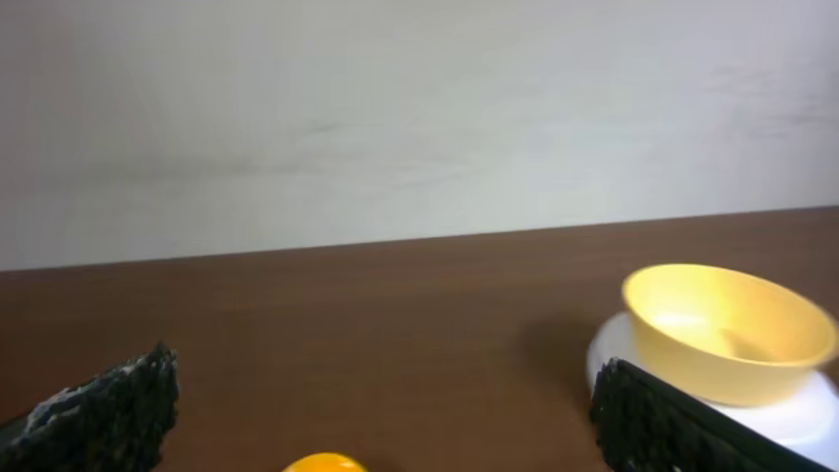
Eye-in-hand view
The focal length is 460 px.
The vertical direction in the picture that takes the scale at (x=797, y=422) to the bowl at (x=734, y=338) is up.
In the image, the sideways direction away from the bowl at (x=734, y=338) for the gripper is left.
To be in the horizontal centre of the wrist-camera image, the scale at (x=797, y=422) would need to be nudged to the left.
